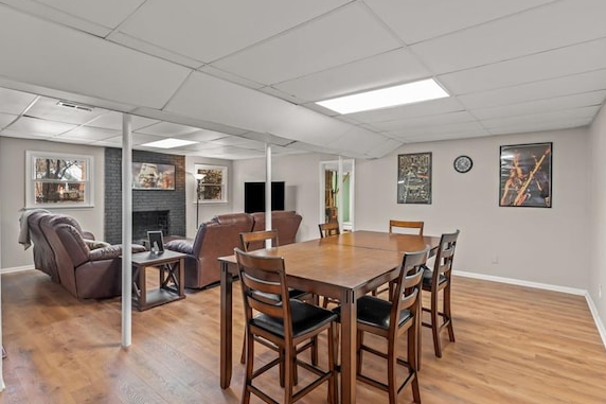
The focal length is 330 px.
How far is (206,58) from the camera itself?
7.13ft

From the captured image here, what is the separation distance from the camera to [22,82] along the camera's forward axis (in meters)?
1.96

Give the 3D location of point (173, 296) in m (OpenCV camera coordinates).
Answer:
(-1.55, 1.12, 3.89)

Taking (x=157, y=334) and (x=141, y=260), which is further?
(x=141, y=260)

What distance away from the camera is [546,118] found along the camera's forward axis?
3738 millimetres

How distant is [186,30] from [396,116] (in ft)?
8.46

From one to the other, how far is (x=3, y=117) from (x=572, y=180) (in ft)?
22.9

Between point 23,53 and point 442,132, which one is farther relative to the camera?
point 442,132

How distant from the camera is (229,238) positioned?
4.35m

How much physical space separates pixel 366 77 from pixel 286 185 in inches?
191

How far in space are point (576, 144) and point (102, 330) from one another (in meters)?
5.83

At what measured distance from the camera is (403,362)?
2.15 meters

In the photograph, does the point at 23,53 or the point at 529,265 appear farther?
the point at 529,265

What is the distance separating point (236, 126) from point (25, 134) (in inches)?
144

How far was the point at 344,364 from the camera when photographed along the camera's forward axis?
1686 millimetres

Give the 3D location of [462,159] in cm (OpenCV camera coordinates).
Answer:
(245, -66, 507)

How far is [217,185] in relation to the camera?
8.06 meters

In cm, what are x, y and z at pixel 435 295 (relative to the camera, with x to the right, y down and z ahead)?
(104, 73, 261)

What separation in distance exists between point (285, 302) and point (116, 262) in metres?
3.04

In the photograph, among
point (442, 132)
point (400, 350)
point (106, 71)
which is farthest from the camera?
point (442, 132)

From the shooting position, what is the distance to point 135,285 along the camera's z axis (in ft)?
12.3

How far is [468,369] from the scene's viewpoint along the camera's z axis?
2.47m

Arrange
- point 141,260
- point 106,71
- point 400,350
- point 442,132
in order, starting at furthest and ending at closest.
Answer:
point 442,132 → point 141,260 → point 400,350 → point 106,71
